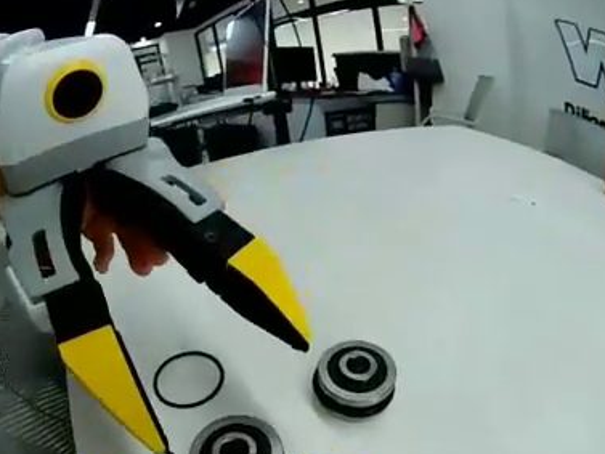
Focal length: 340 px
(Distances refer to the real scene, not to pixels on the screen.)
Determine the distance from the spot at pixel (32, 194) to the spot at pixel (53, 222). Round it. approximately 0.02 meters
How far off is the spot at pixel (341, 34) from whoever took this picture? Round it. approximately 3.31 meters
Measure the straight-line distance from the spot at pixel (20, 244) to the spot at pixel (341, 34). Round it. approximately 3.91 meters
